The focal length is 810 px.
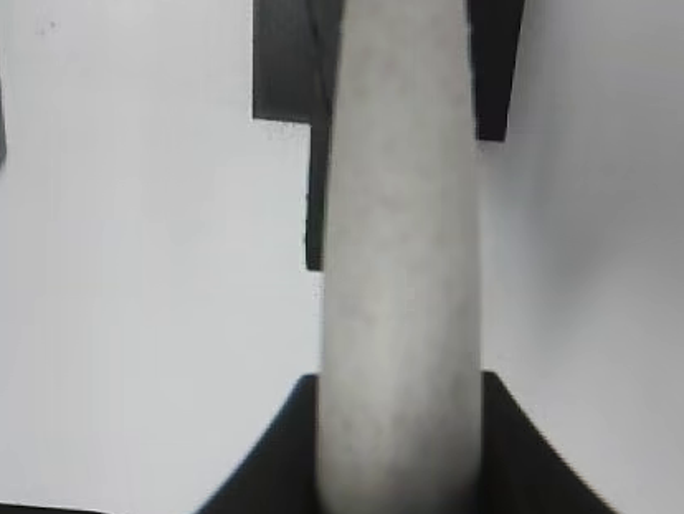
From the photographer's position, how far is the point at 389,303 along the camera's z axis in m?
0.092

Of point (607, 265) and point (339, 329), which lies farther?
point (607, 265)

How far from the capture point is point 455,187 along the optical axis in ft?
0.316

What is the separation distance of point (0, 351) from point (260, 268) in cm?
10.0

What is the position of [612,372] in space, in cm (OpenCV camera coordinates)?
(9.9, 4.3, 29.1)

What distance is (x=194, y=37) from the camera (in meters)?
0.253

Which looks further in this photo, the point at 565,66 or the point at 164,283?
the point at 164,283

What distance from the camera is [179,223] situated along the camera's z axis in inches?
10.96

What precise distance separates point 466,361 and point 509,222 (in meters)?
0.182

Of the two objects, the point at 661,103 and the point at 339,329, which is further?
the point at 661,103

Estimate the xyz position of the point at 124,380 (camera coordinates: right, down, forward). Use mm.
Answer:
(-79, 45, 305)

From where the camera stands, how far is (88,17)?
0.253 meters

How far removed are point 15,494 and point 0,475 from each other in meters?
0.010

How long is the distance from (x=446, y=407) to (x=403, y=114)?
35 millimetres

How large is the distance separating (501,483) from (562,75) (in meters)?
0.189

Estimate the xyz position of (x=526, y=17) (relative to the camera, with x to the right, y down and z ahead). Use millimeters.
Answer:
(56, -72, 243)

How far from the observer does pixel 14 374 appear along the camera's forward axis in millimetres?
306

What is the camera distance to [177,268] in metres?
0.285

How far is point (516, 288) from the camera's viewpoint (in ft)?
0.918

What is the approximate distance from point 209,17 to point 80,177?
6.9 cm

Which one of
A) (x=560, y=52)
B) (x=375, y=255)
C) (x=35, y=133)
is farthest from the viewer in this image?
(x=35, y=133)

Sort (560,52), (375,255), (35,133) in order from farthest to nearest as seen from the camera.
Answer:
1. (35,133)
2. (560,52)
3. (375,255)

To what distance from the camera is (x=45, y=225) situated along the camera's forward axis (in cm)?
28.2
